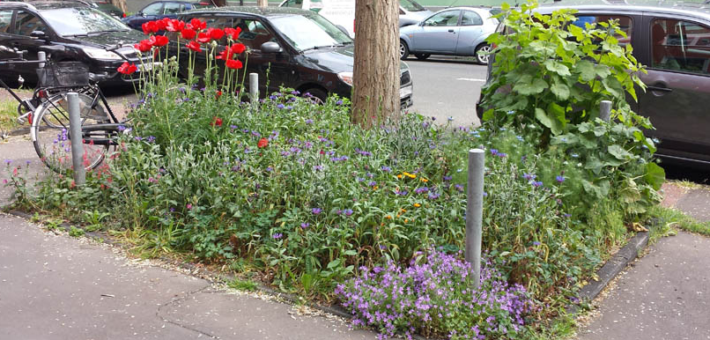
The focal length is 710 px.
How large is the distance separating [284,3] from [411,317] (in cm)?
1897

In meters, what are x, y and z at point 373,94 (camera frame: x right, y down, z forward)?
(0.17, -0.70, 6.61)

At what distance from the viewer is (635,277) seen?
4.89 metres

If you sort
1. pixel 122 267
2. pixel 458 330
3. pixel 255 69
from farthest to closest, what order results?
1. pixel 255 69
2. pixel 122 267
3. pixel 458 330

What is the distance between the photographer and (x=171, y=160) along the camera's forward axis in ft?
17.8

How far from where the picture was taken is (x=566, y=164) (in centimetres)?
520

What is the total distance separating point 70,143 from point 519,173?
4017 mm

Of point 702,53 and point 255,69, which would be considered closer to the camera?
point 702,53

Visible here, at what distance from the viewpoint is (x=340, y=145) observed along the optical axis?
5790 millimetres

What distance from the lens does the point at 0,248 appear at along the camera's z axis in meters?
5.22

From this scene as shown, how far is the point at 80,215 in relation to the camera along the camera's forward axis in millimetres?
5693

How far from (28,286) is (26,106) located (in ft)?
11.5

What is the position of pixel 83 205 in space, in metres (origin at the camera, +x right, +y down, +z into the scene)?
(-2.19, 0.29, 5.78)

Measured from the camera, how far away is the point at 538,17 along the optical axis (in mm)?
5826

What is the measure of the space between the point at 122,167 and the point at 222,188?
109 cm

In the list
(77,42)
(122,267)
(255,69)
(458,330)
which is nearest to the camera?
(458,330)

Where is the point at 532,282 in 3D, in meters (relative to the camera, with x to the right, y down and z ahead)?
(1.08, 0.69, 4.35)

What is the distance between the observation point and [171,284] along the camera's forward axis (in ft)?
15.2

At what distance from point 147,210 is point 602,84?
12.2 ft

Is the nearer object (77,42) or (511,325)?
(511,325)

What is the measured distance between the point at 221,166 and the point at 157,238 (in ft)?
2.30

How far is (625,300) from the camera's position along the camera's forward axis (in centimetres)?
452

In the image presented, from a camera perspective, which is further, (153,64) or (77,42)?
(77,42)
